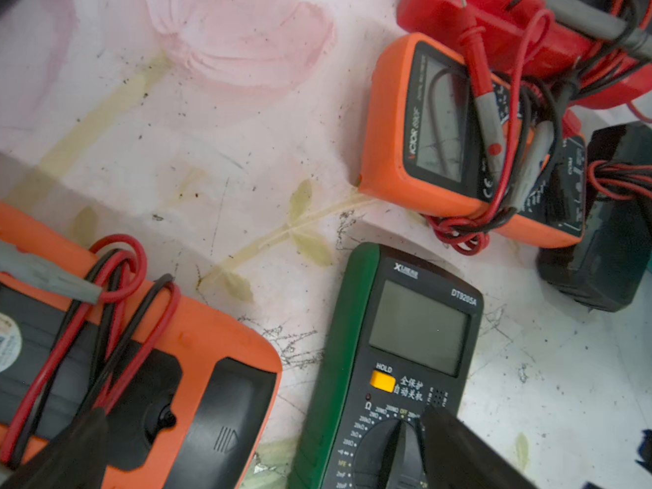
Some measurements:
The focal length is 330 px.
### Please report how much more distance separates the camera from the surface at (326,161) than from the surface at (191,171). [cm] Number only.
3.8

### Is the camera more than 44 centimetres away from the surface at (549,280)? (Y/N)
N

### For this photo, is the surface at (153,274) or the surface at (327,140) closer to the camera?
surface at (153,274)

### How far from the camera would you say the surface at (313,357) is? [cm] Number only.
19.8

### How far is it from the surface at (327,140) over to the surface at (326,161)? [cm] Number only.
1.2

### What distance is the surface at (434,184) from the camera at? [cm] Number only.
18.3

